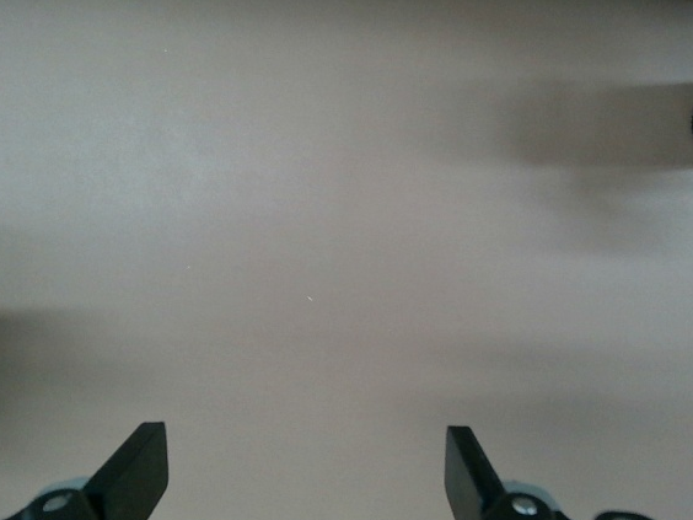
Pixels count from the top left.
Tell me how far into the scene point (293,294) sits, measured from the camera.
=> 57.0 cm
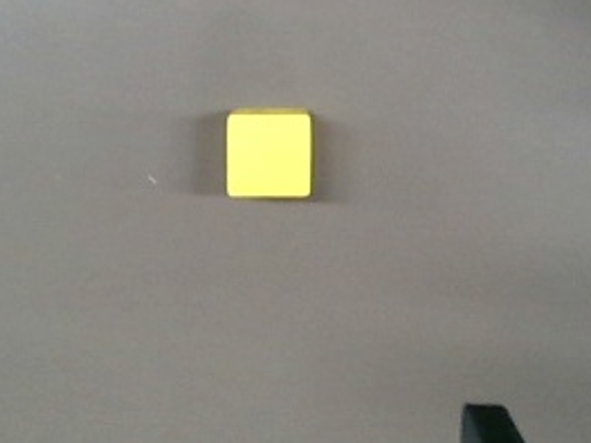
Tell me how far into the scene point (589,435) sits, measured from the camera.
=> 61.0 cm
